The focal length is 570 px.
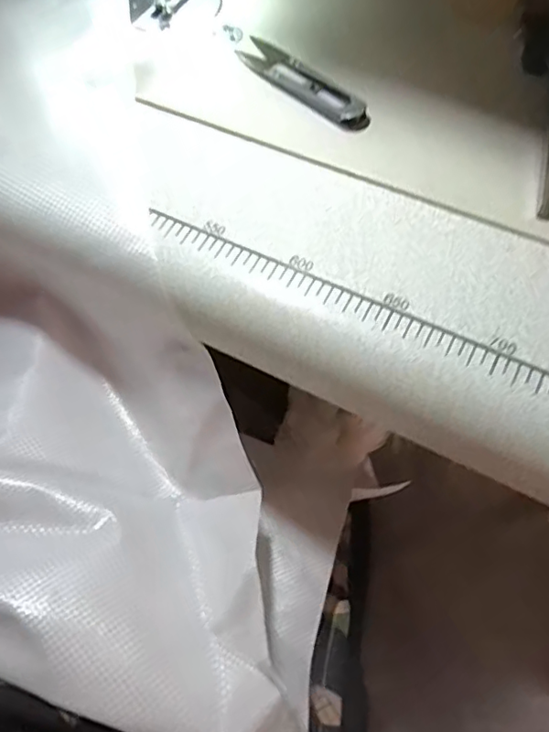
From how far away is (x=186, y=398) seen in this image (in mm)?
333

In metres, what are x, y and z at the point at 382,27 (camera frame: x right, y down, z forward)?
(0.068, -0.213, 0.357)

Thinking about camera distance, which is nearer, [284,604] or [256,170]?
[256,170]

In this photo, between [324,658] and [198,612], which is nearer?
[198,612]

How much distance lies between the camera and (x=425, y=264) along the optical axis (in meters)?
0.273

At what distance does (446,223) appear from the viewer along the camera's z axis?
284 millimetres

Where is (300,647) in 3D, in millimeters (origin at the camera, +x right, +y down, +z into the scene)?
(16, 168, 338)

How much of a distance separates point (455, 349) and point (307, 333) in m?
0.067

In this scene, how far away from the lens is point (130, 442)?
14.51 inches

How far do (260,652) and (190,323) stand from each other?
0.168 meters

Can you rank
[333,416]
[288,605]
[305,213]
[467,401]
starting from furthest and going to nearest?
[333,416], [288,605], [305,213], [467,401]

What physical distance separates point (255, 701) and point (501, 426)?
0.558 feet

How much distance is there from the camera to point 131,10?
375 millimetres

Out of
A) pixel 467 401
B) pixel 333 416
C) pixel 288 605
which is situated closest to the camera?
pixel 467 401

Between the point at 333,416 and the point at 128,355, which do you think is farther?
the point at 333,416

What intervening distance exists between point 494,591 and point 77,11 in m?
0.686

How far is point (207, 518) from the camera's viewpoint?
0.343 meters

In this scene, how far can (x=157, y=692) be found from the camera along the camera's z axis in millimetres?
263

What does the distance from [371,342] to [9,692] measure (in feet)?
0.747

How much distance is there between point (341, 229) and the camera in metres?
0.286

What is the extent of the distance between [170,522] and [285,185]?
210mm

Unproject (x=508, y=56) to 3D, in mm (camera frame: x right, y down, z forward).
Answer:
(138, -182, 333)

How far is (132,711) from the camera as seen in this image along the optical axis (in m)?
0.256
